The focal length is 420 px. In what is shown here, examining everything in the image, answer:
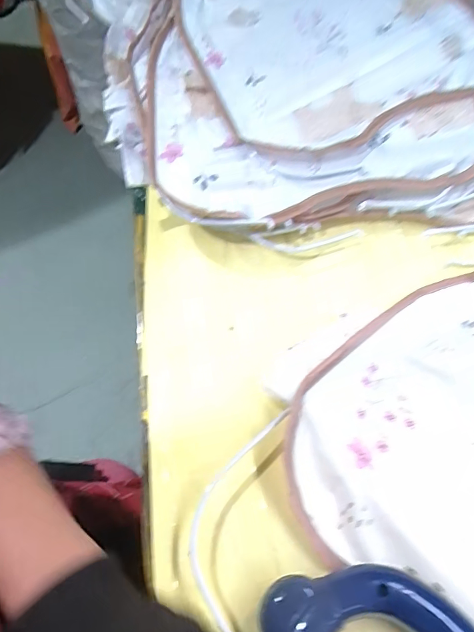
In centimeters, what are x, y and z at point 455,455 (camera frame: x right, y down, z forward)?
(17.1, 10.9, 32.0)

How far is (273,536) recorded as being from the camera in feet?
0.989

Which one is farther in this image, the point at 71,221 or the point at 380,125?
the point at 71,221

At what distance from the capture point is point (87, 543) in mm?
272

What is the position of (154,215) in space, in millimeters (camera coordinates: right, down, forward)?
(-88, -107, 452)

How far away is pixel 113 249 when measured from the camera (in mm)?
1448

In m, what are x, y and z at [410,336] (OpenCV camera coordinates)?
(0.154, 0.018, 0.364)

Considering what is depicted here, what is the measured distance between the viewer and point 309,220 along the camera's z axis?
42.2cm

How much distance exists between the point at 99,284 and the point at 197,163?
115.6 cm

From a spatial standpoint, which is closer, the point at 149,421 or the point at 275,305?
the point at 149,421

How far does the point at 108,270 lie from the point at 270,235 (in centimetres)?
115.1

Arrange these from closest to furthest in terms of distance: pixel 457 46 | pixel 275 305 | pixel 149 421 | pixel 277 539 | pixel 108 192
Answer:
pixel 277 539, pixel 149 421, pixel 275 305, pixel 457 46, pixel 108 192

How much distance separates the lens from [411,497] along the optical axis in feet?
0.995

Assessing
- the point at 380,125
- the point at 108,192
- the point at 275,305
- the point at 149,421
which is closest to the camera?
the point at 149,421

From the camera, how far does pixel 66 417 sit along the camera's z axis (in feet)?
3.502

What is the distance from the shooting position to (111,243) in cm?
144.5

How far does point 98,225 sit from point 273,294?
1194 mm

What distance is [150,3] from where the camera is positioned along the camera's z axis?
0.522 meters

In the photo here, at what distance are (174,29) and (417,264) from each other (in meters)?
0.418

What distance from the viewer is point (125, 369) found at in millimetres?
1140

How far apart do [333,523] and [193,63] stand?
1.643 feet

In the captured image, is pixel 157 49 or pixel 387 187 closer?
pixel 387 187

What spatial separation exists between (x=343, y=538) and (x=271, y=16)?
22.52 inches
